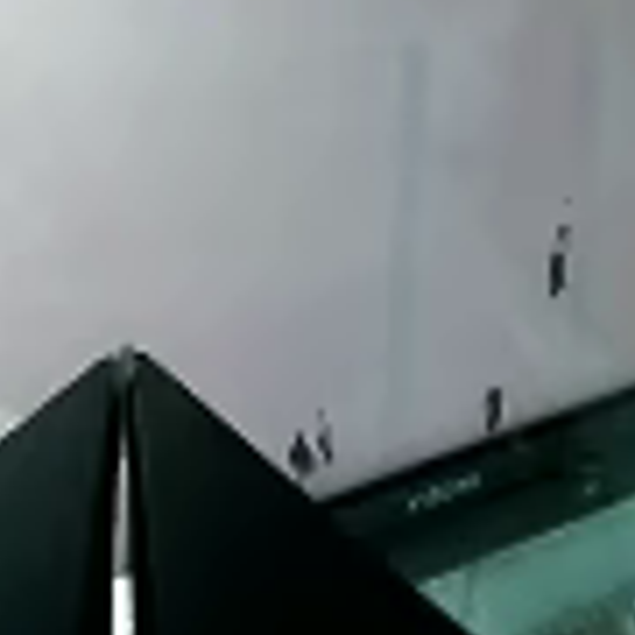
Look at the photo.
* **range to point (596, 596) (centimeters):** 56.6
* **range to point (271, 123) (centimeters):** 42.1
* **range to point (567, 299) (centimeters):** 51.4
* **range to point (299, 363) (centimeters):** 46.0
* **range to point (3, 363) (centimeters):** 39.6
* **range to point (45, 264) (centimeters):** 39.4
